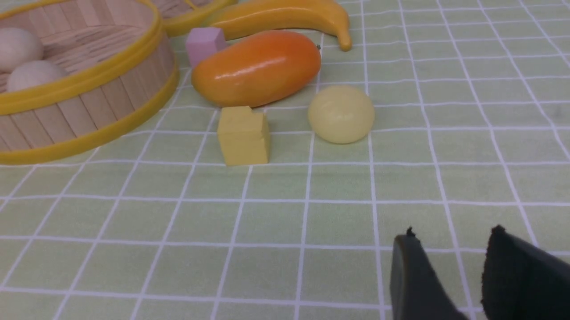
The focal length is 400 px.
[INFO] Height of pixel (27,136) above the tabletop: 3 centimeters.
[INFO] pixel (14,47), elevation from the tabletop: 6 centimeters.
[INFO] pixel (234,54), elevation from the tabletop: 5 centimeters.
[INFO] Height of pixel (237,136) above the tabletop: 3 centimeters.
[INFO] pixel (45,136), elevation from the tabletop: 3 centimeters.
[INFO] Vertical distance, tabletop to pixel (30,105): 6 centimeters.
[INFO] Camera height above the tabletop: 22 centimeters.
